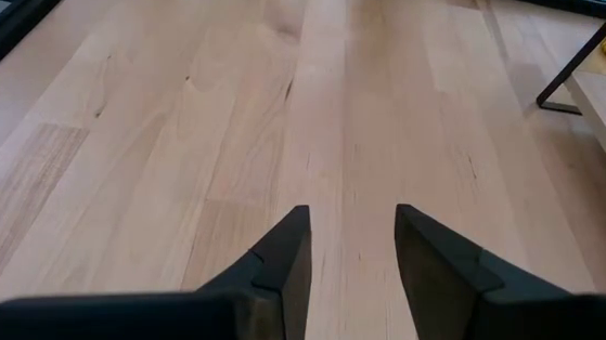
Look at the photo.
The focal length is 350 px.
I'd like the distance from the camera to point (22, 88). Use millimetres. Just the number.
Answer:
275
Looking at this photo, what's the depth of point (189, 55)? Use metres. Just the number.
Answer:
0.326
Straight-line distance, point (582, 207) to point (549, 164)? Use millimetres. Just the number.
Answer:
46
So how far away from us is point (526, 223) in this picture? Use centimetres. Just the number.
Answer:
26.9
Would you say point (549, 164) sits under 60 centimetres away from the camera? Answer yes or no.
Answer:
Yes.
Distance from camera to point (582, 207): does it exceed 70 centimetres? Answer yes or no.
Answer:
No.
